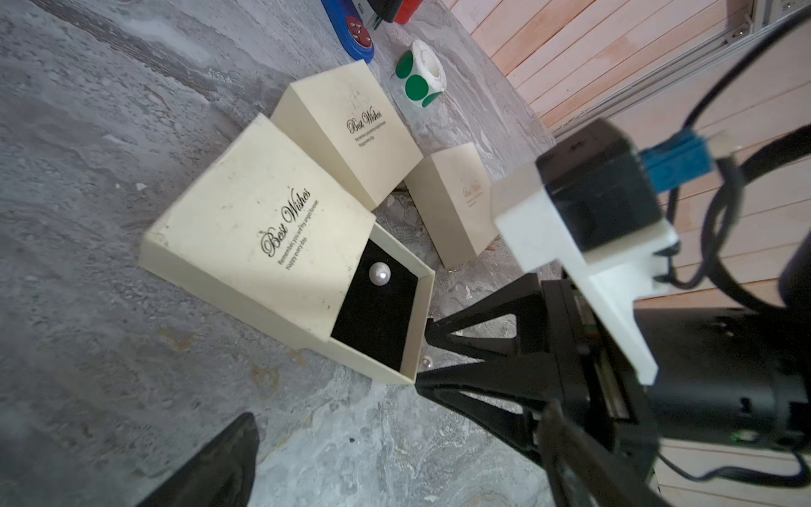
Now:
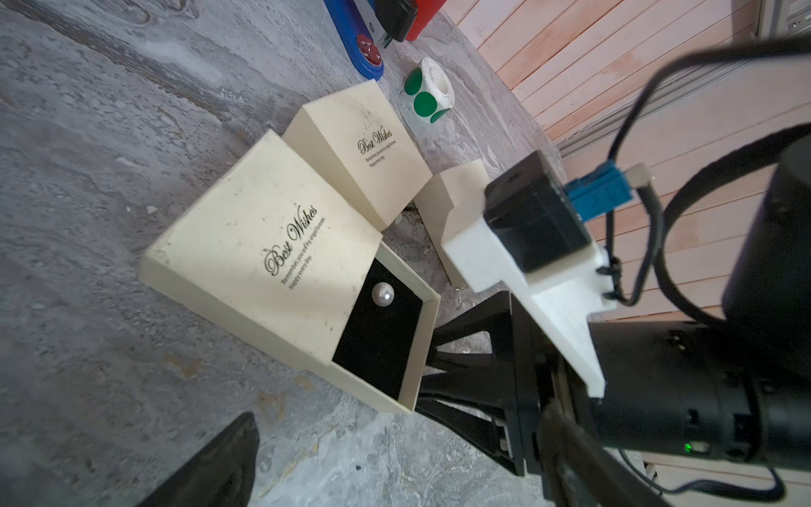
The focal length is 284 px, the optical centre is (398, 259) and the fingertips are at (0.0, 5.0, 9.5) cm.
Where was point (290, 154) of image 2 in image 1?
[281, 139]
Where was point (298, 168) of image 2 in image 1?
[291, 152]
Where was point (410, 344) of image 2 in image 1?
[408, 320]
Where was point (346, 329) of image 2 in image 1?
[343, 307]
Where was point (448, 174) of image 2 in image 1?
[439, 156]
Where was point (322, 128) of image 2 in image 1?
[311, 108]
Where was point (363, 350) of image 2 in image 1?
[360, 326]
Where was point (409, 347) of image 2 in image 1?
[407, 323]
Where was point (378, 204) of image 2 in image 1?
[368, 184]
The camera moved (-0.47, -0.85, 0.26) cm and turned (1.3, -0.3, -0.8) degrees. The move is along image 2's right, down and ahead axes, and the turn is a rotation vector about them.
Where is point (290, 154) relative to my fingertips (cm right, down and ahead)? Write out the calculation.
Match in image 1: (281, 139)
Lens distortion: small
Corrected for the turn = (281, 139) rotated by (-1.3, 0.3, 0.8) degrees = (285, 145)
Parallax in y = 145 - 154 = -9 px, too small to triangulate
Estimated depth ≈ 14.1 cm
Right of the camera ≈ -5.4 cm
Down from the camera ≈ -4.8 cm
From the fingertips = (right, down, depth) - fingertips = (-5.4, -4.8, 14.1) - (0.0, 5.0, 9.5) = (-5.4, -9.8, 4.6) cm
Would the fingertips close on that exact spot? no
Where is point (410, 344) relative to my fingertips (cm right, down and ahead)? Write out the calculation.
Match in image 1: (408, 320)
Lens distortion: small, but non-square pixels can throw off triangulation
Estimated depth ≈ 18.0 cm
Right of the camera ≈ 0.8 cm
Down from the camera ≈ 5.1 cm
From the fingertips = (right, down, depth) - fingertips = (0.8, 5.1, 18.0) - (0.0, 5.0, 9.5) = (0.8, 0.1, 8.5) cm
Would the fingertips close on that exact spot? no
